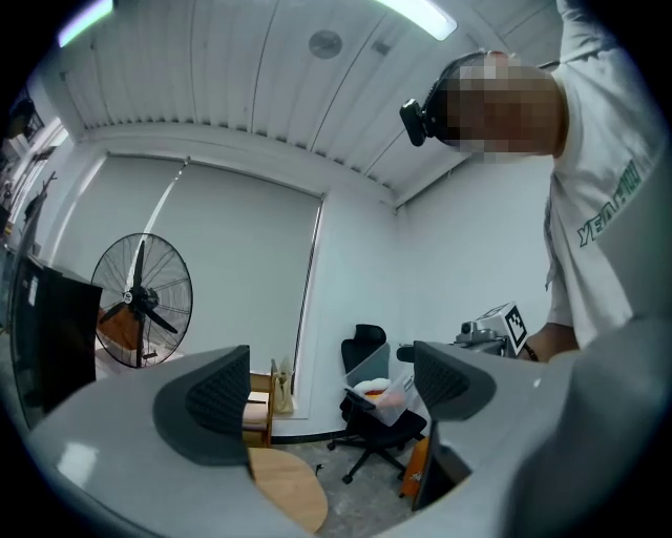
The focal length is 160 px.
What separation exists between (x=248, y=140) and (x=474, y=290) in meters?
2.600

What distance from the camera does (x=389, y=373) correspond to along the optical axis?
1.280 meters

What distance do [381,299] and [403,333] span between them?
45.3cm

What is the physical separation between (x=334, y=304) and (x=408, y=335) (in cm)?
86.9

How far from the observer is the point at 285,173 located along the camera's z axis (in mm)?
1566

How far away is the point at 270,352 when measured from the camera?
1.242 metres

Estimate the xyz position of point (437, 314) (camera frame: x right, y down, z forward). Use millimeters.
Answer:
(929, 410, 1284)

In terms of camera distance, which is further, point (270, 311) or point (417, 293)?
point (417, 293)

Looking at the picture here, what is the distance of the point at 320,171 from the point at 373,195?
2.373ft

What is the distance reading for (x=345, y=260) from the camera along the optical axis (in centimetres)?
151.6

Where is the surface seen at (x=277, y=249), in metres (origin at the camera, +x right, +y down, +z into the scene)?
(-0.569, -0.201, 1.479)

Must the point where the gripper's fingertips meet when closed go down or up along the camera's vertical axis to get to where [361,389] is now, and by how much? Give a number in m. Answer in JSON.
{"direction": "down", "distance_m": 0.739}

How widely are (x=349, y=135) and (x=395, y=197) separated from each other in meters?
1.019

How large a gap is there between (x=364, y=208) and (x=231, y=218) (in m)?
1.464

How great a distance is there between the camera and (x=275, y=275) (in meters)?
1.418

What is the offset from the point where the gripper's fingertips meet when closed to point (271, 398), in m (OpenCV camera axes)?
(-0.413, 0.751, 0.678)

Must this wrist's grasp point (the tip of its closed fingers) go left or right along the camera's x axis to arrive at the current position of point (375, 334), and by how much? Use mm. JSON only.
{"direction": "right", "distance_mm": 346}

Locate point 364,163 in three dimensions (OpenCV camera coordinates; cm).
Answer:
(33.9, -126.9, 165.4)

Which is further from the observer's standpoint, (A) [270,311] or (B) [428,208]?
(B) [428,208]

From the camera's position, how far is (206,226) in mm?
1237

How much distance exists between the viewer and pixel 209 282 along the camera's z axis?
1.166 metres

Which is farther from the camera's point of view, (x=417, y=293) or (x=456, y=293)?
(x=417, y=293)

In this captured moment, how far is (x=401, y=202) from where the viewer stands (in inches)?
76.55

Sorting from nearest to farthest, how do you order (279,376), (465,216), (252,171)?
(279,376)
(465,216)
(252,171)

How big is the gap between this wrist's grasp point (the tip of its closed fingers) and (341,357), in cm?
134.3

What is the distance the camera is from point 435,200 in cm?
155.5

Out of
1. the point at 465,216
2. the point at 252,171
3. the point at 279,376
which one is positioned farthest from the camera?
the point at 252,171
